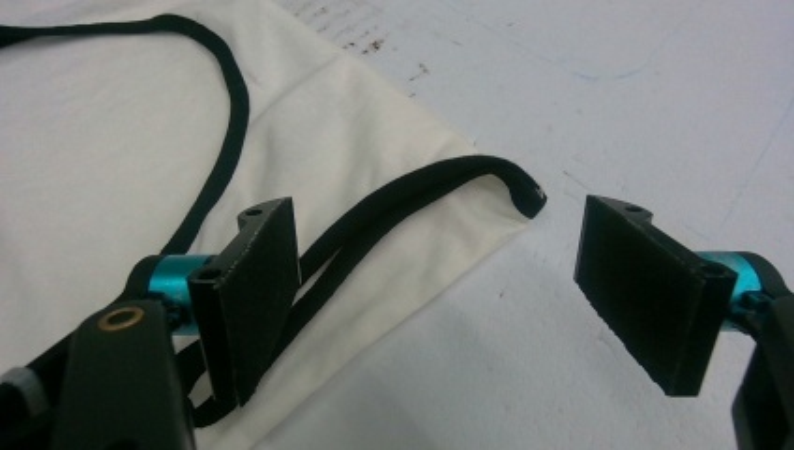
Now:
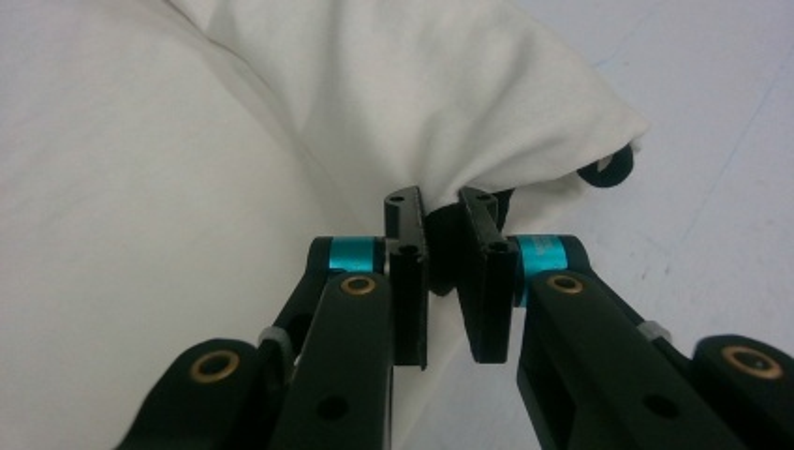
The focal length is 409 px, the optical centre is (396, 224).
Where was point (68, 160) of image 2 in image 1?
[166, 151]
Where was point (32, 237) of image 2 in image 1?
[140, 214]
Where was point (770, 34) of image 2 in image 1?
out of view
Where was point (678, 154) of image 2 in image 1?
[713, 153]
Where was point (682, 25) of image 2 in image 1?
[710, 40]
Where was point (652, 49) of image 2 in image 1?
[683, 61]
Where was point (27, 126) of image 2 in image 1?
[131, 123]
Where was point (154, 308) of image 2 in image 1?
hidden
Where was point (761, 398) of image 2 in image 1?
on the gripper
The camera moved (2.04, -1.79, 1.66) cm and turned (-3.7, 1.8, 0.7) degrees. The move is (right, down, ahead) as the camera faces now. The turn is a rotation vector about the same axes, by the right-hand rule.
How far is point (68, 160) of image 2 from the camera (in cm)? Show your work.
In image 1: (166, 151)
Lens distortion: small
Corrected for the turn = (166, 151) rotated by (3.7, -1.8, -0.7) degrees = (144, 125)
Shift in x = 144 - 68 = 76 px
Pixels from centre = 144 - 396 = -252 px
Depth = (focal length * move right - pixels from centre * move ahead) / shift = (409 * 2.04 - (-252) * 1.66) / 76 = (834.36 - (-418.32)) / 76 = 1252.68 / 76 = 16.5 cm
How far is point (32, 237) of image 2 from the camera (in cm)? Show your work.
In image 1: (140, 214)
Lens distortion: small
Corrected for the turn = (140, 214) rotated by (3.7, -1.8, -0.7) degrees = (121, 190)
Shift in x = 121 - 32 = 89 px
Pixels from centre = 121 - 396 = -275 px
Depth = (focal length * move right - pixels from centre * move ahead) / shift = (409 * 2.04 - (-275) * 1.66) / 89 = (834.36 - (-456.5)) / 89 = 1290.86 / 89 = 14.5 cm
